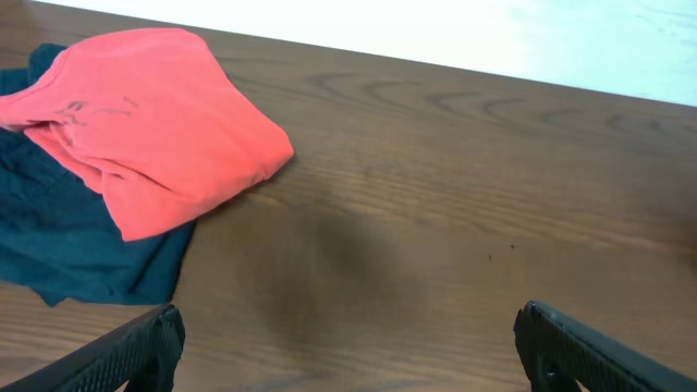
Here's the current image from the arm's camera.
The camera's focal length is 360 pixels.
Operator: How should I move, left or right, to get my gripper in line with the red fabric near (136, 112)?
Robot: Left.
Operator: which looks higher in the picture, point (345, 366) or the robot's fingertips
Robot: The robot's fingertips.
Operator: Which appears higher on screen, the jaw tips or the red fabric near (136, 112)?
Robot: The red fabric near (136, 112).
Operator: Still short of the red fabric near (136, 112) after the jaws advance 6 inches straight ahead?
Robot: Yes.
